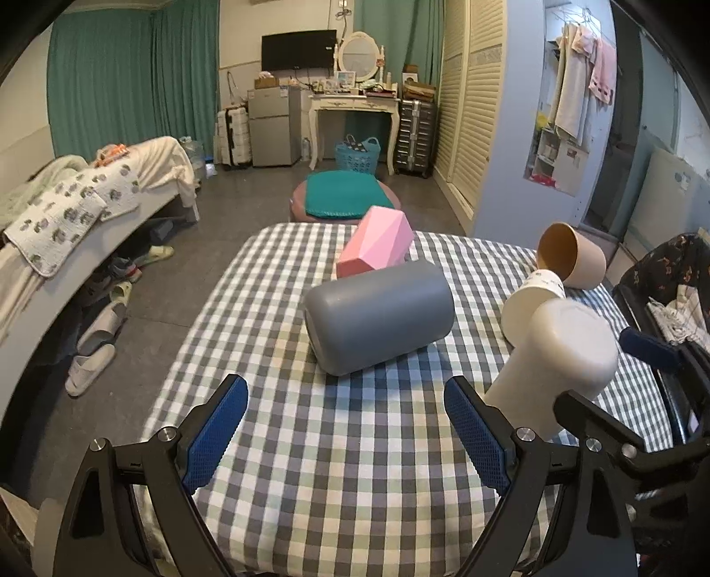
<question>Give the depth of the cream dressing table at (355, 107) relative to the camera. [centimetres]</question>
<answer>181.1</answer>
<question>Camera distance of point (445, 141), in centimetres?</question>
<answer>184.3</answer>
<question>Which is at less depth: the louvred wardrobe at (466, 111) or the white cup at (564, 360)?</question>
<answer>white cup</answer>
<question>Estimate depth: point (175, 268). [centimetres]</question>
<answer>114.1</answer>
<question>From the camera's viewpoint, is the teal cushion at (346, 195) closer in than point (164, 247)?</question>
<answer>Yes.</answer>
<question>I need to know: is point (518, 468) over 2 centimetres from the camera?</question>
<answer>Yes.</answer>
